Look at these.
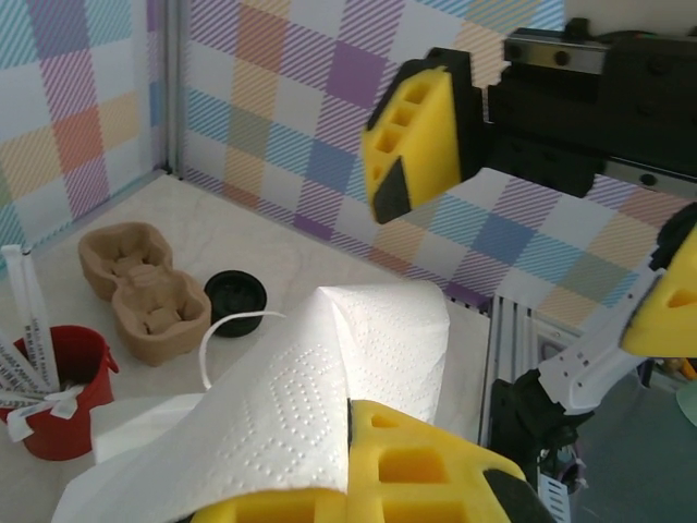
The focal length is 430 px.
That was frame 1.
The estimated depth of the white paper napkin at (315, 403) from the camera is 7 centimetres.
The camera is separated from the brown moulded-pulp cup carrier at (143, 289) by 55 centimetres.
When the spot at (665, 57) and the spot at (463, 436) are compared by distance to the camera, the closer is the spot at (665, 57).
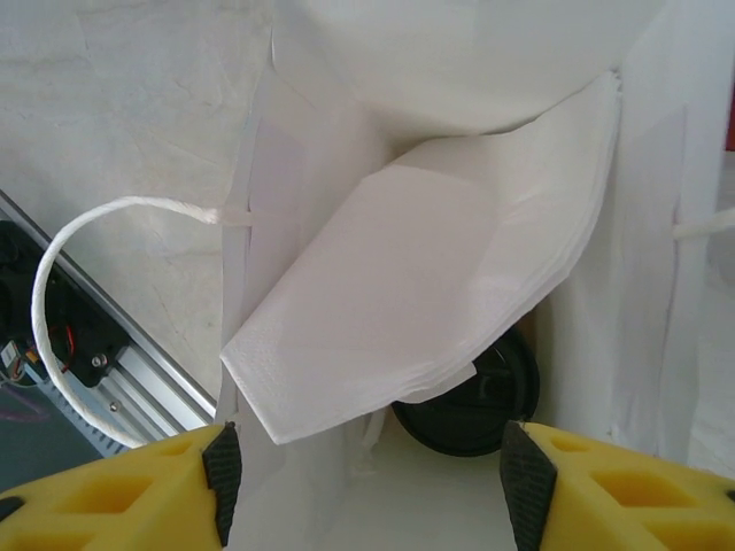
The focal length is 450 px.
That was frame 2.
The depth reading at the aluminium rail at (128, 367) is 46 centimetres.
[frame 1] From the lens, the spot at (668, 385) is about 79 centimetres away.
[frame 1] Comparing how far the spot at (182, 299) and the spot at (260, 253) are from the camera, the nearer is the spot at (182, 299).
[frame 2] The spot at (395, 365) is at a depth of 14 centimetres.
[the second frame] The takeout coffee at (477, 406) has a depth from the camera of 26 centimetres.
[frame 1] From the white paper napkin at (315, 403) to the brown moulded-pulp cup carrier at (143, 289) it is 54 centimetres.
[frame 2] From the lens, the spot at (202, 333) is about 44 centimetres away.
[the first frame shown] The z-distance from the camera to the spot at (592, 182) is 18 centimetres.
